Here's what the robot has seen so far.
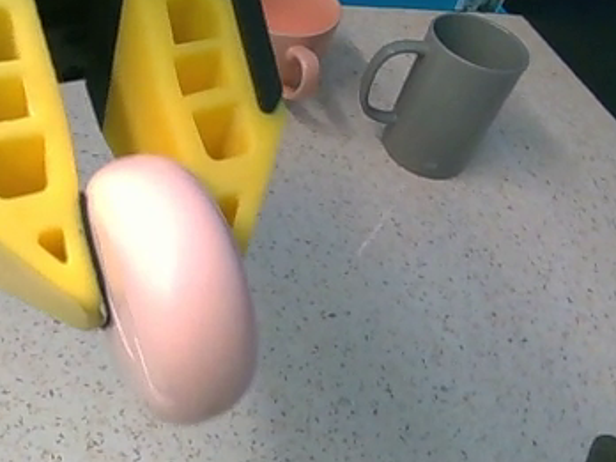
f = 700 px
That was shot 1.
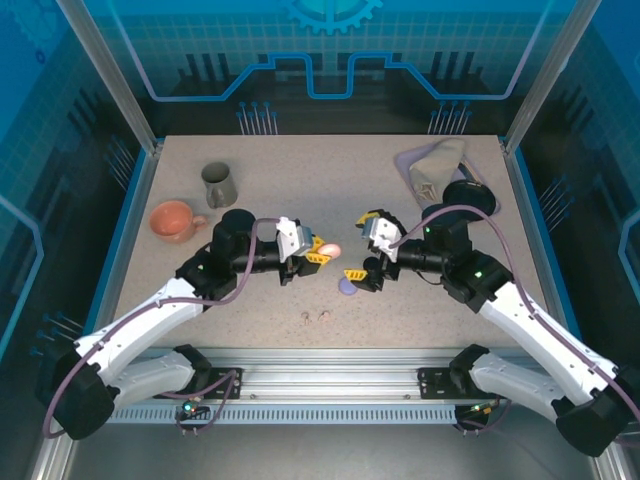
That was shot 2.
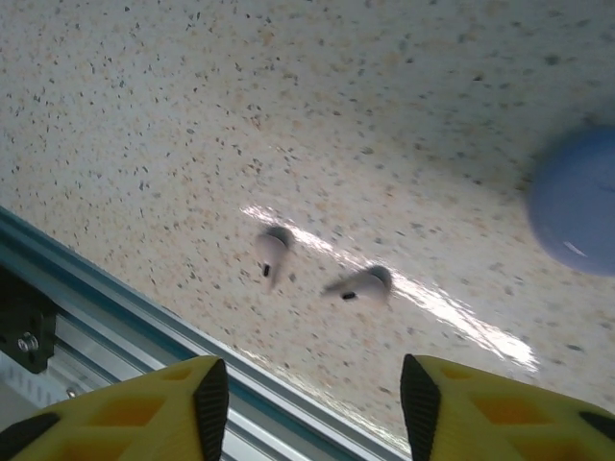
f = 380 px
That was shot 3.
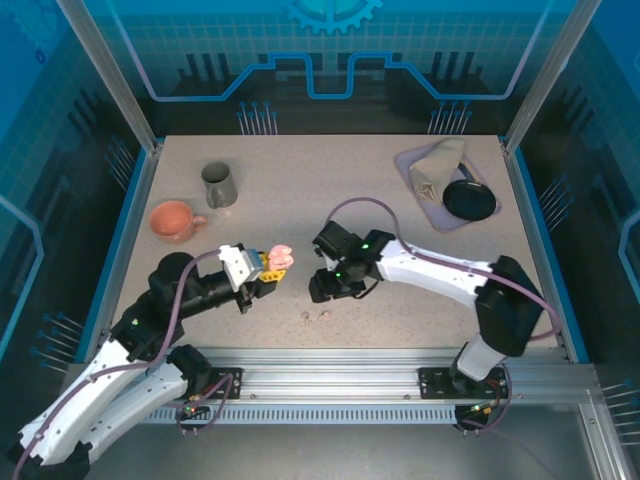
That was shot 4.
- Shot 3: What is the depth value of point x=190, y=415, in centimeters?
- 6.8 centimetres
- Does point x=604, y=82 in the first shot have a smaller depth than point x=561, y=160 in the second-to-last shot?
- Nope
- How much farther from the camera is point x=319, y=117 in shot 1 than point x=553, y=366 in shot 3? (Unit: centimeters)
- 46.2 centimetres
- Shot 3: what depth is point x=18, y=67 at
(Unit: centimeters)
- 21.9 centimetres
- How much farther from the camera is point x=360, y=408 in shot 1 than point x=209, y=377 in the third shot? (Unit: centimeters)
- 35.3 centimetres
